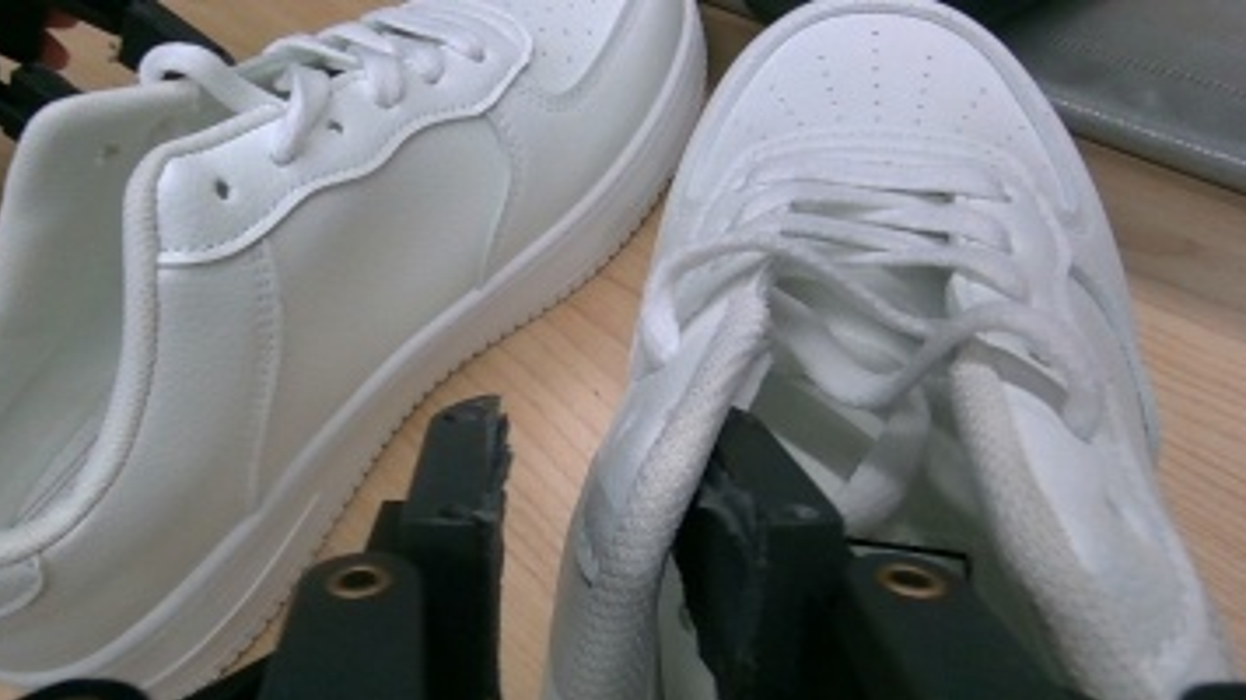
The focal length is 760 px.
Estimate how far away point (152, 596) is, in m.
0.169
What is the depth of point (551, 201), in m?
0.206
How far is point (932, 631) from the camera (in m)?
0.064
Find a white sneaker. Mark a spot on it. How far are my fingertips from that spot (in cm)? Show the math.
Where the fingertips would meet: pixel (586, 463), depth ≈ 11.2 cm
White sneaker: pixel (288, 225), depth ≈ 15.9 cm
Forward = object depth - fingertip depth = 15.9 - 11.2 = 4.7 cm
Right of the fingertips ≈ -5.9 cm
Down from the fingertips ≈ -4.7 cm
Total distance = sqrt(forward^2 + right^2 + down^2) = sqrt(4.7^2 + (-5.9)^2 + (-4.7)^2) = 8.9 cm
